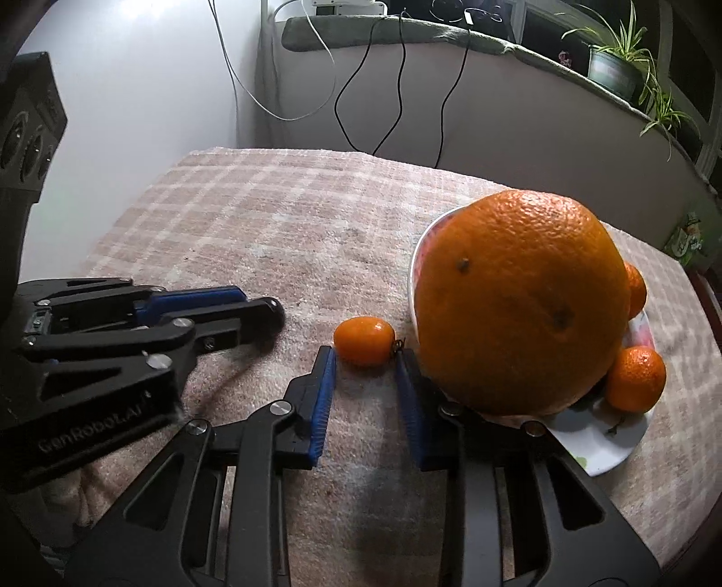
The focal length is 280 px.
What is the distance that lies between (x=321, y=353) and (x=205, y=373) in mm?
65

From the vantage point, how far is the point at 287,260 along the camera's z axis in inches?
6.85

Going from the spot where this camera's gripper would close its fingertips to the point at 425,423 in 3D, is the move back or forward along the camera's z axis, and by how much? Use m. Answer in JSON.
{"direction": "back", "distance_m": 0.055}

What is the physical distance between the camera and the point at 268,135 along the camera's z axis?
21.19 inches

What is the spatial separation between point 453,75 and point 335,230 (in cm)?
42.2

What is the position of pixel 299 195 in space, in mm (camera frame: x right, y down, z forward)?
(-53, -76, 223)

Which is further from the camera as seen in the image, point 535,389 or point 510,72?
point 510,72

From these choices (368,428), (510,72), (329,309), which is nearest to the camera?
(368,428)

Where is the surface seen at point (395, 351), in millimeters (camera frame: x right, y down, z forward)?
(15, 30, 125)

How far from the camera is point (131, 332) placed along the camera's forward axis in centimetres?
6.3

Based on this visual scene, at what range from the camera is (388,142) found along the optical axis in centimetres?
49.9

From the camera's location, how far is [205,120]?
333 millimetres

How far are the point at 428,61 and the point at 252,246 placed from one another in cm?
45.2

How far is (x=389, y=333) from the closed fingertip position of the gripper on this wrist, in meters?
0.020

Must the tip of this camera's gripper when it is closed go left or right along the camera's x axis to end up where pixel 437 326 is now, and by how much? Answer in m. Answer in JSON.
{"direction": "right", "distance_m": 0.019}

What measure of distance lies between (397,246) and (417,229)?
1.04 inches

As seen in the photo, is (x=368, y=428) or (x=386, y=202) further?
(x=386, y=202)

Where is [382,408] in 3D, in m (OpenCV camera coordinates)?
(0.009, 0.055, 0.115)

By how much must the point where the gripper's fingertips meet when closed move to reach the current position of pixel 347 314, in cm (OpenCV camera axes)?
(-0.9, -2.1, 2.1)

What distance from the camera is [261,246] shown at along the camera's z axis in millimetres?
182

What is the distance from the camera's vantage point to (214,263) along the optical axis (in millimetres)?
168

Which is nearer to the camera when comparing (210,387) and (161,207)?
(210,387)

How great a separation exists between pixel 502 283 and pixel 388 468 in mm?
88

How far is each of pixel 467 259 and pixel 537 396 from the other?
0.042m

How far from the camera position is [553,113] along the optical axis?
372 millimetres

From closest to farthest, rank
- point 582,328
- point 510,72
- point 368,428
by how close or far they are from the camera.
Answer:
point 582,328
point 368,428
point 510,72

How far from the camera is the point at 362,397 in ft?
0.389
